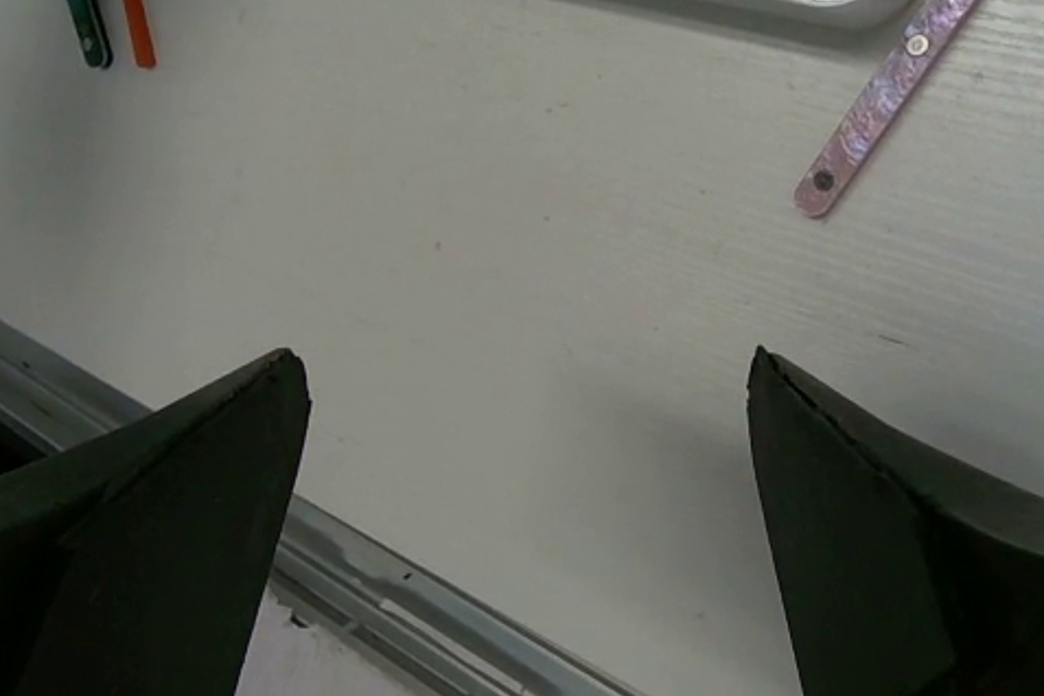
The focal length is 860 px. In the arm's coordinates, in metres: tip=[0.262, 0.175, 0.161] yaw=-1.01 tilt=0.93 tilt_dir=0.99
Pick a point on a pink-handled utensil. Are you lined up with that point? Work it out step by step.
Pink-handled utensil: at (937, 40)
Going straight down, the gripper lands at: (765, 299)
Gap right in the image ≈ 0.050 m
Gap up in the image ≈ 0.077 m
Image right, in the arm's axes = (cos(yaw), sin(yaw)) = (cos(-1.01), sin(-1.01)) = (0.532, -0.847)
Image up, in the arm's axes = (-sin(yaw), cos(yaw)) = (0.847, 0.532)
Move = gap right · image right + gap up · image up = 0.050 · (0.532, -0.847) + 0.077 · (0.847, 0.532) = (0.092, -0.001) m
Target = tip + move = (0.262, 0.175) + (0.092, -0.001) = (0.354, 0.174) m
Length of the move = √(0.092² + (-0.001)²) = 0.092 m
Lined up (within 0.02 m)? 0.092 ≥ 0.02, so no
